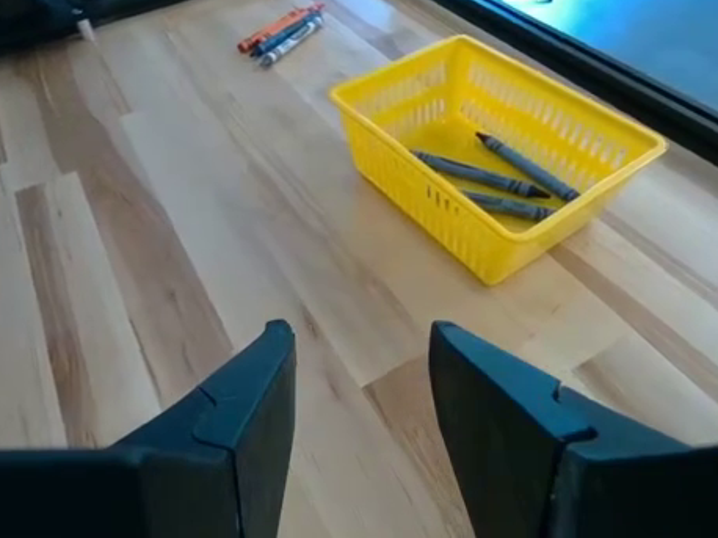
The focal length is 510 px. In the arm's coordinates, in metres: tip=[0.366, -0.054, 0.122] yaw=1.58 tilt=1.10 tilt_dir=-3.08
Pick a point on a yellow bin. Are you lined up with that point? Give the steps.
Yellow bin: pixel (456, 90)
Spot straight below the gripper: (378, 519)
Offset right in the picture ≈ 0.072 m
Offset up in the picture ≈ 0.263 m
Picture right, in the arm's axes = (cos(yaw), sin(yaw)) = (cos(1.58), sin(1.58)) = (-0.009, 1.000)
Picture up, in the arm's axes = (-sin(yaw), cos(yaw)) = (-1.000, -0.009)
Move = offset right × picture right + offset up × picture up = 0.072 × (-0.009, 1.000) + 0.263 × (-1.000, -0.009) = (-0.264, 0.070) m
Target = tip + move = (0.366, -0.054) + (-0.264, 0.070) = (0.102, 0.016) m
Distance to move = √((-0.264)² + 0.070²) = 0.273 m
Lined up (within 0.02 m)? 0.273 ≥ 0.02, so no
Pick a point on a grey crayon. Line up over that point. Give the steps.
Grey crayon: pixel (543, 178)
Spot straight below the gripper: (378, 519)
Offset right in the picture ≈ 0.115 m
Offset up in the picture ≈ 0.188 m
Picture right, in the arm's axes = (cos(yaw), sin(yaw)) = (cos(1.58), sin(1.58)) = (-0.009, 1.000)
Picture up, in the arm's axes = (-sin(yaw), cos(yaw)) = (-1.000, -0.009)
Move = offset right × picture right + offset up × picture up = 0.115 × (-0.009, 1.000) + 0.188 × (-1.000, -0.009) = (-0.189, 0.113) m
Target = tip + move = (0.366, -0.054) + (-0.189, 0.113) = (0.177, 0.059) m
Distance to move = √((-0.189)² + 0.113²) = 0.220 m
Lined up to begin with (within 0.02 m)? 0.220 ≥ 0.02, so no
